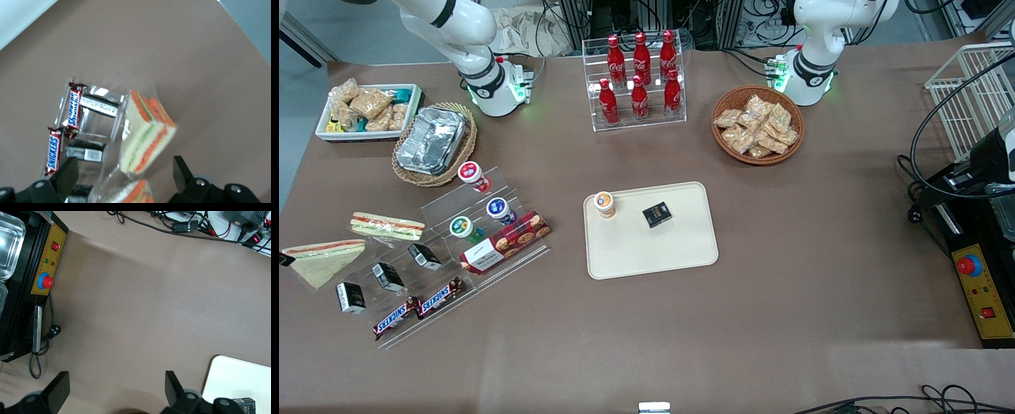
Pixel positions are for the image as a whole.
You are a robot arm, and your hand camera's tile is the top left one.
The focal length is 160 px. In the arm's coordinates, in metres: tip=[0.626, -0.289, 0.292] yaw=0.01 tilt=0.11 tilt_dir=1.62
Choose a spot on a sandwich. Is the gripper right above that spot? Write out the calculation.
Sandwich: at (146, 133)
Spot straight below the gripper: (131, 137)
Gap right in the image ≈ 0.021 m
Gap up in the image ≈ 0.010 m
Image right, in the arm's axes = (cos(yaw), sin(yaw)) = (cos(0.01), sin(0.01)) = (1.000, 0.010)
Image up, in the arm's axes = (-sin(yaw), cos(yaw)) = (-0.010, 1.000)
Move = gap right × image right + gap up × image up = 0.021 × (1.000, 0.010) + 0.010 × (-0.010, 1.000) = (0.021, 0.010) m
New position = tip + move = (0.626, -0.289) + (0.021, 0.010) = (0.647, -0.279) m
Length of the move = √(0.021² + 0.010²) = 0.023 m
Lined up (within 0.02 m)? 0.023 ≥ 0.02, so no
